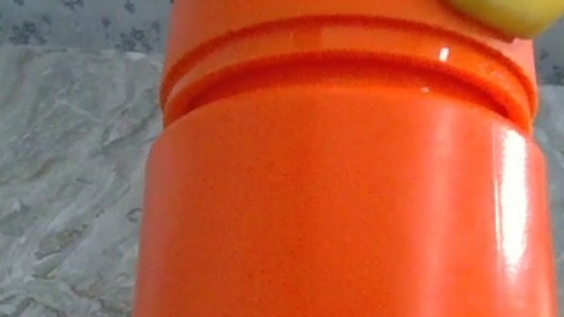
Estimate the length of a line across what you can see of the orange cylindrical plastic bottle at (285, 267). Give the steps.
True span ~ 4.5 cm
Edges: (140, 251), (553, 299)
Apparent span = sqrt((553 - 140)**2 + (299 - 251)**2) = 416 px
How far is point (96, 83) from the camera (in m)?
0.565
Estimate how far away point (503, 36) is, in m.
0.071
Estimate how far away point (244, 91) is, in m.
0.069
